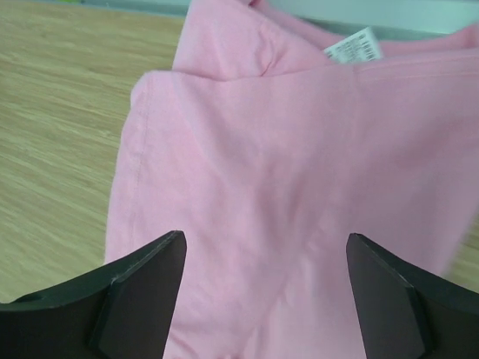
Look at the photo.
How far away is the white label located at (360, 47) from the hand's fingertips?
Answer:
about 13.7 centimetres
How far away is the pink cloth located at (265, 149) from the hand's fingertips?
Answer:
about 9.2 centimetres
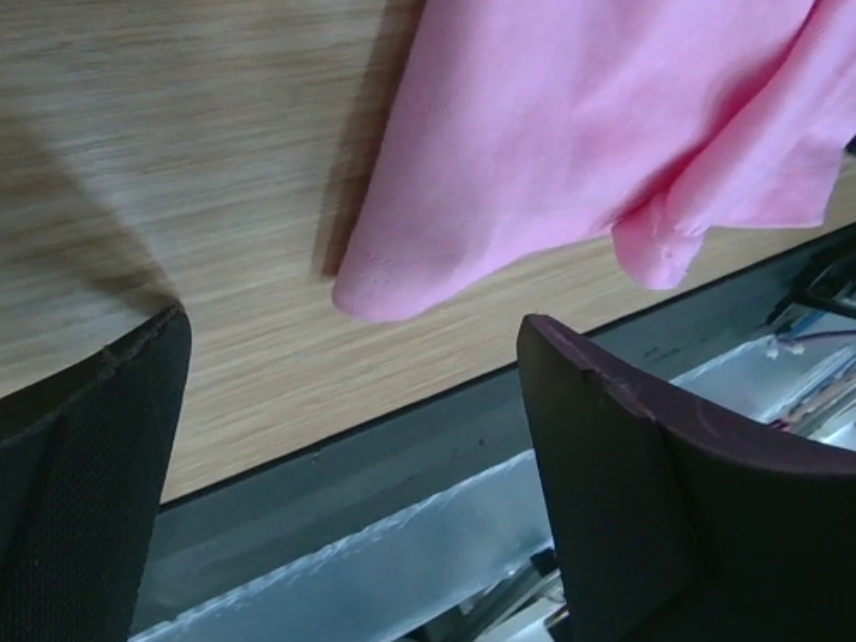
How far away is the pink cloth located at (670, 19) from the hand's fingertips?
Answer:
about 9.1 centimetres
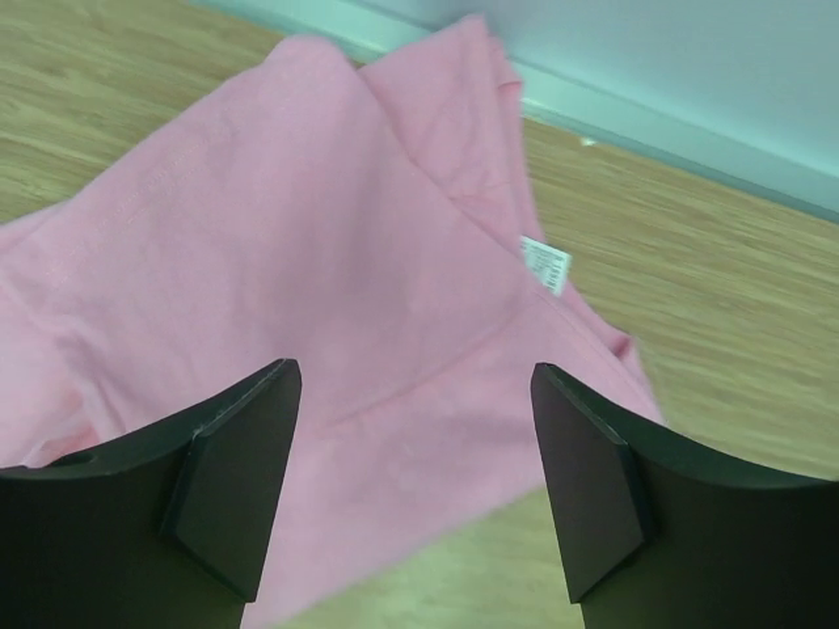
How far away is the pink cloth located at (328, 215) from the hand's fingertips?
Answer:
about 13.0 centimetres
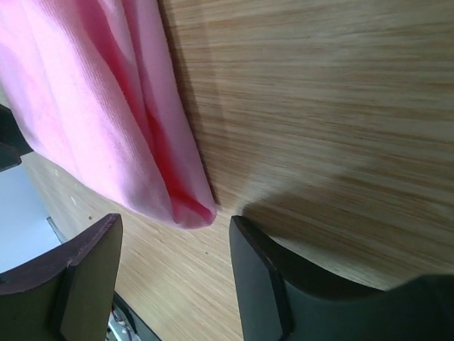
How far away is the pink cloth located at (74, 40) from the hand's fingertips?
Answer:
about 8.1 centimetres
